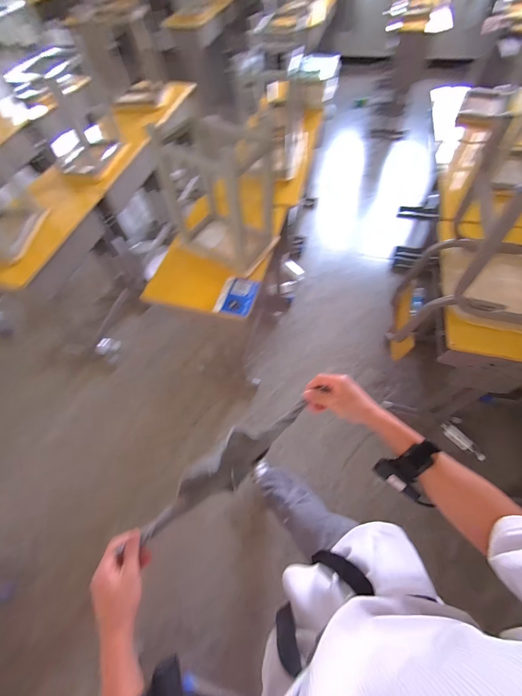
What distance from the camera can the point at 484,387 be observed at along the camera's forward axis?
1085mm

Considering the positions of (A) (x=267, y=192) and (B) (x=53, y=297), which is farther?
(B) (x=53, y=297)

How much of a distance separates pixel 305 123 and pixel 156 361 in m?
1.656

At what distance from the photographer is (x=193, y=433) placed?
1544mm

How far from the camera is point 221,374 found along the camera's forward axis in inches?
61.25

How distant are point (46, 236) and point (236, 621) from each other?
1.858m

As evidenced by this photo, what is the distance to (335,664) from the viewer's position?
32.6cm

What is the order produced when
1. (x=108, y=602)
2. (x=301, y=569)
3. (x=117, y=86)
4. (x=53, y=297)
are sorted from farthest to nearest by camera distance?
(x=117, y=86) > (x=53, y=297) > (x=301, y=569) > (x=108, y=602)

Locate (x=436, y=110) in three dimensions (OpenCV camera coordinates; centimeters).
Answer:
(103.5, -139.6, 168.4)

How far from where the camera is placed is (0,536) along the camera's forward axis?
45.96 inches

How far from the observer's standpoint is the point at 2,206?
1286mm

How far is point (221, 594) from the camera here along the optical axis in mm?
1227

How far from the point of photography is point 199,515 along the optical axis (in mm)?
1348

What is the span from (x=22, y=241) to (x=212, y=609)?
1.761 metres

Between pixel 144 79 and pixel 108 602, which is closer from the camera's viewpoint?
pixel 108 602

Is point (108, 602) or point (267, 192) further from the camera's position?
point (267, 192)

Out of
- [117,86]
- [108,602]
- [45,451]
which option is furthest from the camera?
[117,86]

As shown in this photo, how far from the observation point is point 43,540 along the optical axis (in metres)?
1.252

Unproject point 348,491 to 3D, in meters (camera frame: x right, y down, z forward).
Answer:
(0.425, 0.696, 1.392)

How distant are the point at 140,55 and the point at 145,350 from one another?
1688mm

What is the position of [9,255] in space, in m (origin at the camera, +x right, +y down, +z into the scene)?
(-1.077, -0.397, 1.228)

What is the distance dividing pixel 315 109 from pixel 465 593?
2415mm

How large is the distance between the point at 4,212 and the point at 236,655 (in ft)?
6.931
